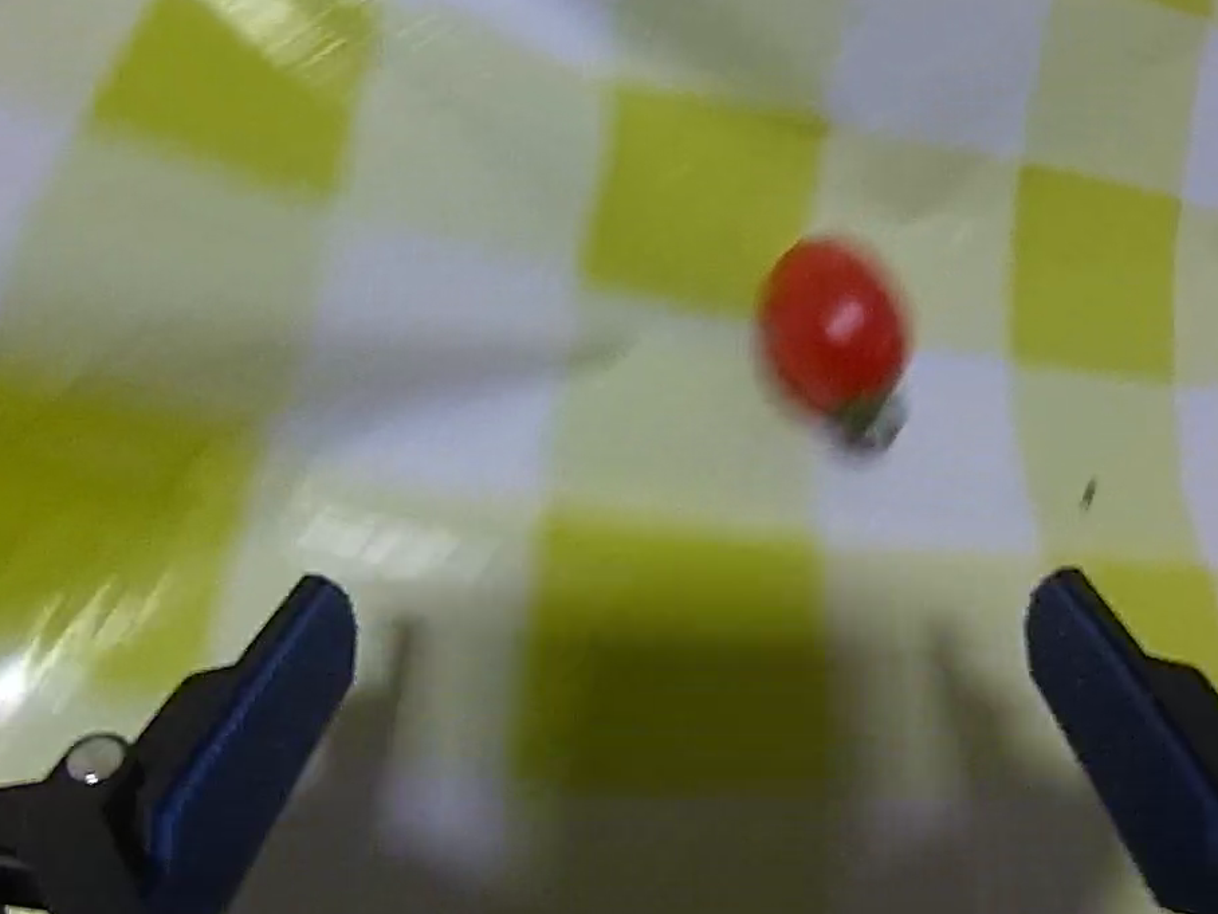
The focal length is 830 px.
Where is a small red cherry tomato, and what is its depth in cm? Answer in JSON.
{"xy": [831, 328], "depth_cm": 17.2}
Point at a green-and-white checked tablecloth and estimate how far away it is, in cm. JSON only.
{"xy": [158, 73], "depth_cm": 13.7}
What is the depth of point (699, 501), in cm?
16.6
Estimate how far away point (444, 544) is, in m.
0.15
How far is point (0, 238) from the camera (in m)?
0.10
